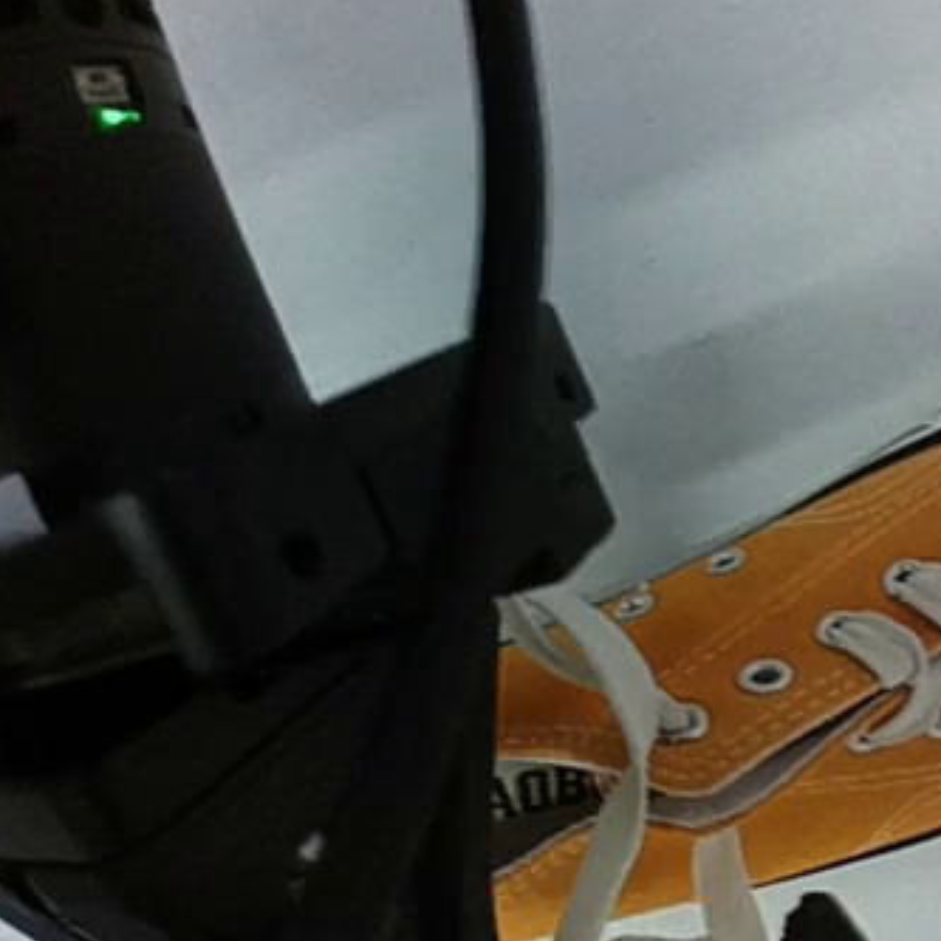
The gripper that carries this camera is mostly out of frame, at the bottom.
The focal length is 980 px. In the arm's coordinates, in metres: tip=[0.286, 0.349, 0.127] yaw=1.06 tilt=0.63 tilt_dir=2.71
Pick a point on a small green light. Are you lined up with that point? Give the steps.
Small green light: pixel (117, 117)
Going straight down, the gripper lands at: (634, 824)
Error right in the image ≈ -0.049 m
Error up in the image ≈ 0.081 m
Image right, in the arm's axes = (cos(yaw), sin(yaw)) = (cos(1.06), sin(1.06)) = (0.489, 0.872)
Image up, in the arm's axes = (-sin(yaw), cos(yaw)) = (-0.872, 0.489)
Move = error right × image right + error up × image up = -0.049 × (0.489, 0.872) + 0.081 × (-0.872, 0.489) = (-0.095, -0.003) m
New position = tip + move = (0.286, 0.349) + (-0.095, -0.003) = (0.191, 0.346) m
Length of the move = √((-0.095)² + (-0.003)²) = 0.095 m
Lined up (within 0.02 m)? 0.095 ≥ 0.02, so no
